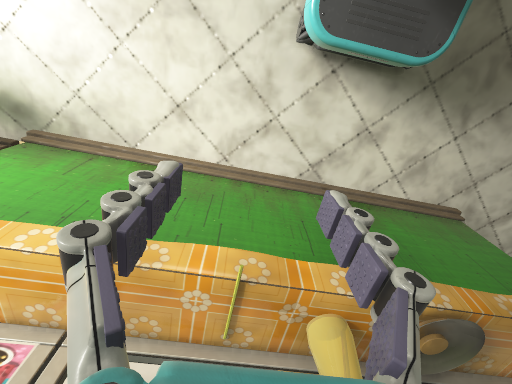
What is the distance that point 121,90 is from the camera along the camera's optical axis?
1.032 metres

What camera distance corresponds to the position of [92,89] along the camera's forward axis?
1.028 m

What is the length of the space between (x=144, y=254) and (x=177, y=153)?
0.764 meters

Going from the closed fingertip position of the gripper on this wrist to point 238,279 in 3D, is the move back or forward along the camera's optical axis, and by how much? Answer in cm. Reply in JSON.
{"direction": "forward", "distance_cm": 30.7}

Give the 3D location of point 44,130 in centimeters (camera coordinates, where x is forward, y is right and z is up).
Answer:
(109.9, -94.3, 27.4)

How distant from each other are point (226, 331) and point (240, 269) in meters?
0.176

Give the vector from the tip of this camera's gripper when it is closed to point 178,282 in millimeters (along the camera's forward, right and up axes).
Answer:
(315, -145, -166)

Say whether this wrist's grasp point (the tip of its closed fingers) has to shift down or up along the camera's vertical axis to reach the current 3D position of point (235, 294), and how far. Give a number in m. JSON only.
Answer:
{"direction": "down", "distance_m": 0.192}

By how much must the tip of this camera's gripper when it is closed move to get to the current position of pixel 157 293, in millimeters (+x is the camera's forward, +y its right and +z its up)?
(327, -189, -191)

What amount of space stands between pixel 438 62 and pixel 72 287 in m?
1.351

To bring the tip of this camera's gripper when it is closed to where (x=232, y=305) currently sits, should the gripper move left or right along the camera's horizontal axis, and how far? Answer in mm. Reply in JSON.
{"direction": "left", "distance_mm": 45}

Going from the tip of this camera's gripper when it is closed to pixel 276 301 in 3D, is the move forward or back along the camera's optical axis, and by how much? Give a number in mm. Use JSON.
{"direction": "forward", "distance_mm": 343}

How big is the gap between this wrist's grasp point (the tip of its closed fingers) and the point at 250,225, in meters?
0.624

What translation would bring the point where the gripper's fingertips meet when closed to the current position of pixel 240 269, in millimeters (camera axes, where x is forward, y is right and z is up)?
(297, -27, -135)

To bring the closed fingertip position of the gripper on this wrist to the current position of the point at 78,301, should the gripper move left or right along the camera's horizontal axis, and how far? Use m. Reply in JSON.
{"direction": "left", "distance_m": 0.046}

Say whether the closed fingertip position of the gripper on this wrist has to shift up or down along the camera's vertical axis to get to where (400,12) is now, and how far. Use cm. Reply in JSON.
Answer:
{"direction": "up", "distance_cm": 53.8}

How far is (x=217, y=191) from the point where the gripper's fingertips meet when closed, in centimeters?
78.5

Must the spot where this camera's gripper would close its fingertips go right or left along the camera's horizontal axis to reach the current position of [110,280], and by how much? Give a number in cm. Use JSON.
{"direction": "left", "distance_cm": 3.8}

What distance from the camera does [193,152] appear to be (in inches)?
45.53

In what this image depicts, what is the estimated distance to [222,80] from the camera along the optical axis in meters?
1.022
